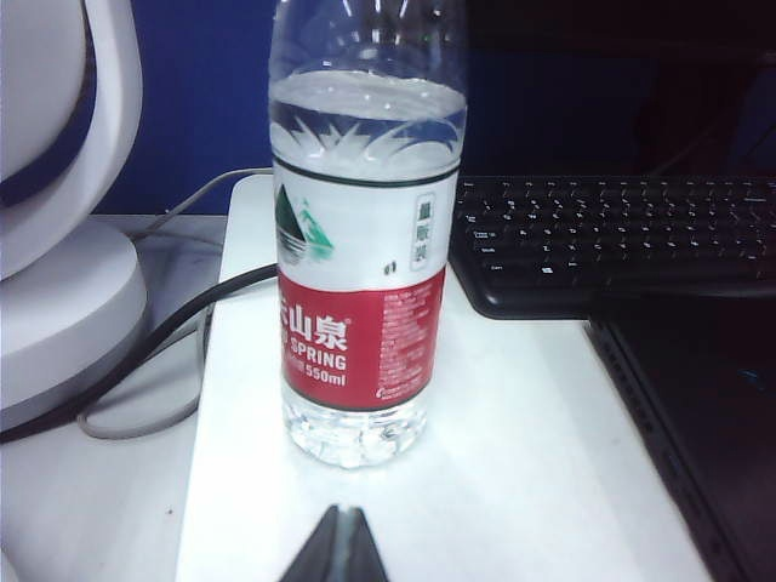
From the fingertips, how far forward (along the gripper axis) is the white rounded stand @ (61, 304)? Moving straight along its axis, the tool tip reaches the level of the white rounded stand @ (61, 304) after 0.162 metres.
Exercise: find the lateral displacement from the fingertips to the laptop @ (715, 424). The lateral offset of the laptop @ (715, 424) from the gripper fingertips is 0.135 metres to the right.
After going 0.04 metres forward, am I still short of the laptop @ (715, 424)? Yes
How much left-right adjustment before the fingers are lined up with the white rounded stand @ (61, 304)? The lateral shift required before the jaws line up with the white rounded stand @ (61, 304) is 0.153 metres to the left.
